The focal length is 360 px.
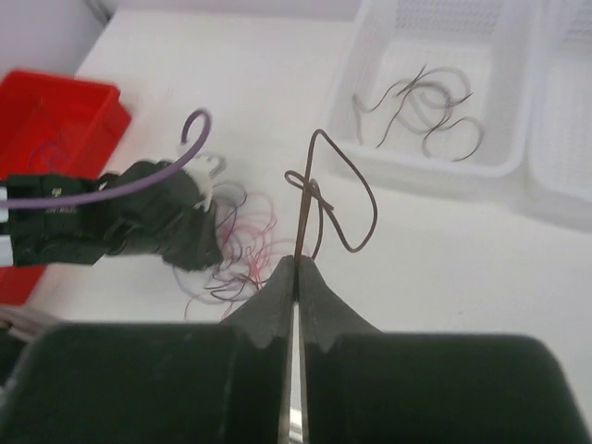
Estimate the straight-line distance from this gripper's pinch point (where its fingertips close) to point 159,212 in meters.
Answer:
0.267

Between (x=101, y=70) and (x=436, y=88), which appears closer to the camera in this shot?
(x=436, y=88)

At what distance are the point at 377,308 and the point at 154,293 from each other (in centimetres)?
35.0

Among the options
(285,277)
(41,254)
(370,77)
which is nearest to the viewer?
(285,277)

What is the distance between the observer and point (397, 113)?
61.8cm

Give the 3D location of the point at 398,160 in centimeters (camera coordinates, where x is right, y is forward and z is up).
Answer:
(13.2, 47.4, 8.0)

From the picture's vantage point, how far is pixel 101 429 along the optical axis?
2.9 cm

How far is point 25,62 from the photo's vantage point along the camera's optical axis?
0.816 meters

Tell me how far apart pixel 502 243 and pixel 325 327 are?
51.5 cm

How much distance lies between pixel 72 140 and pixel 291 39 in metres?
0.510

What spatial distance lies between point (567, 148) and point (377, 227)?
30.9cm

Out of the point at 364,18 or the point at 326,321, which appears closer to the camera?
the point at 326,321

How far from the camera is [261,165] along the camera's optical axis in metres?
0.644

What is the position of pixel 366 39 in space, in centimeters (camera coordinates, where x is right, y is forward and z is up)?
(11.7, 60.7, 30.6)

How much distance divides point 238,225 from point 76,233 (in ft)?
0.986

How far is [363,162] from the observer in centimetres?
52.0

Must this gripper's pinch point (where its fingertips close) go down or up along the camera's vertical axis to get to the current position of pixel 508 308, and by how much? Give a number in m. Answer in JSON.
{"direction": "down", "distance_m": 0.097}

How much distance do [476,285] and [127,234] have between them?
1.453 feet

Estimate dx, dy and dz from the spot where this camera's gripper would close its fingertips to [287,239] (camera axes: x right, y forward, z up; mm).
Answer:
(-15, 431, -10)

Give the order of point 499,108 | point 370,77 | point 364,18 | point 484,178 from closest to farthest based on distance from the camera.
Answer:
point 484,178 < point 499,108 < point 364,18 < point 370,77

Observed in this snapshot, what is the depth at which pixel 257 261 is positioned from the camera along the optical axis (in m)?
0.576

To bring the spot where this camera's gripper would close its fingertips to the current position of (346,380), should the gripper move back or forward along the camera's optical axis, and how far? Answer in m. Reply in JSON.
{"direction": "back", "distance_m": 0.114}

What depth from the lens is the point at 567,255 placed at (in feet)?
1.596

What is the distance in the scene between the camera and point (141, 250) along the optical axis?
39.6 centimetres

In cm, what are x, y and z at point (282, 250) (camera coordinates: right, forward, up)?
(-2.3, 57.5, -4.5)

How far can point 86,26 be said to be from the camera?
36.94 inches

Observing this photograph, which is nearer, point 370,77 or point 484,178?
point 484,178
